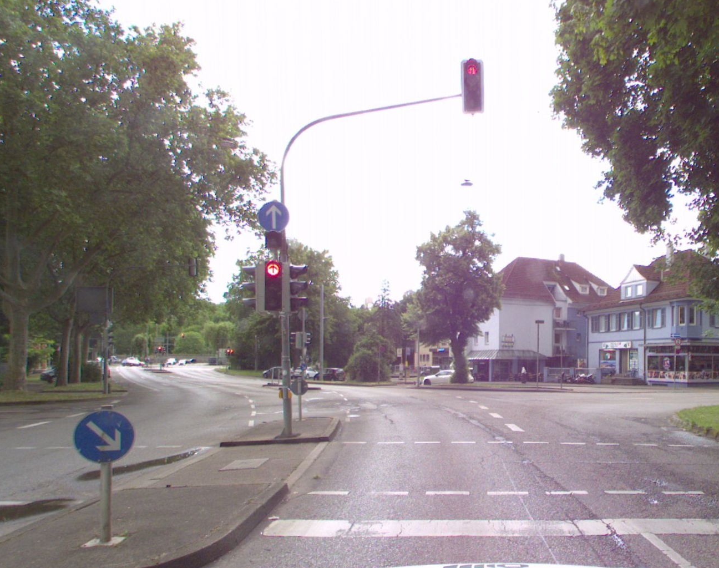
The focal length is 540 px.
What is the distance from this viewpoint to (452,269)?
33466 millimetres

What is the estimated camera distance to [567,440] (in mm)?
9690

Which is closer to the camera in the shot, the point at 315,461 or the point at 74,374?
the point at 315,461

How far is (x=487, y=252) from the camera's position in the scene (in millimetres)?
35325

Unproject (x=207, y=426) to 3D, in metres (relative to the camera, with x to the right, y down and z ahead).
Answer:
(-3.72, 3.62, 14.53)

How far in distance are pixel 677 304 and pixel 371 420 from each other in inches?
1386

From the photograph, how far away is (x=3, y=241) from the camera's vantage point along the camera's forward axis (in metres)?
32.9

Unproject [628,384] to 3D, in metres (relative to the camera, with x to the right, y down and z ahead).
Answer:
(22.90, 8.13, 41.68)

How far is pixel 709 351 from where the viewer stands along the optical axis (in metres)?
38.5

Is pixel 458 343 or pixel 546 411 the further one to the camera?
pixel 458 343

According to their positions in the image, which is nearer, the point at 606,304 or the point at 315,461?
the point at 315,461

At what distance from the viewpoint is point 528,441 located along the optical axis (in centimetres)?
954

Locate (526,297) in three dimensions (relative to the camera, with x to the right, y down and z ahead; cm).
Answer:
(1784, 118, 5509)

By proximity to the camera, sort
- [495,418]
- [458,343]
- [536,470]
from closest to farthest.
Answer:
1. [536,470]
2. [495,418]
3. [458,343]

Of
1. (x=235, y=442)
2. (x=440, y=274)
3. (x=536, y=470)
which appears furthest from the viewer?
(x=440, y=274)

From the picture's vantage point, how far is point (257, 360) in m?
83.8

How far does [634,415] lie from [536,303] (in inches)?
1652

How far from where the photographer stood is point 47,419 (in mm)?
18415

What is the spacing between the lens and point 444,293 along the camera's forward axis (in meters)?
36.6

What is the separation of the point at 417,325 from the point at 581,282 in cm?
2954

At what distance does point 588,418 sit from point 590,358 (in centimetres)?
3975

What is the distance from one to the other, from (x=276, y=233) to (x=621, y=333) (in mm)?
44003

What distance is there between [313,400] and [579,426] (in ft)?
45.0
